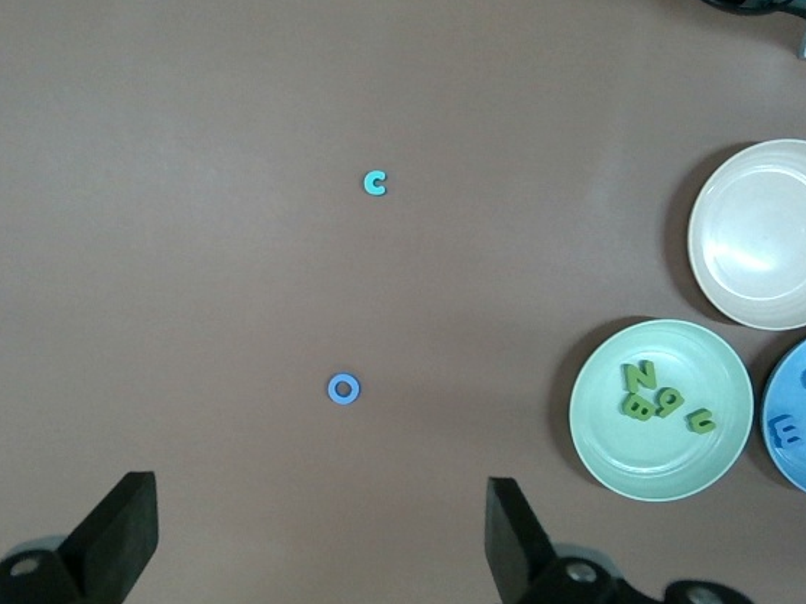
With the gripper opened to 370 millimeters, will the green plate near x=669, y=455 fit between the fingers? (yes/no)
Yes

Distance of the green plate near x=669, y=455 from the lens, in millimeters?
Roughly 613 millimeters.

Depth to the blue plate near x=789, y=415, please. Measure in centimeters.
It's about 60.9 centimeters away.

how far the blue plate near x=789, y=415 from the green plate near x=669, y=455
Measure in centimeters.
13.8 centimeters

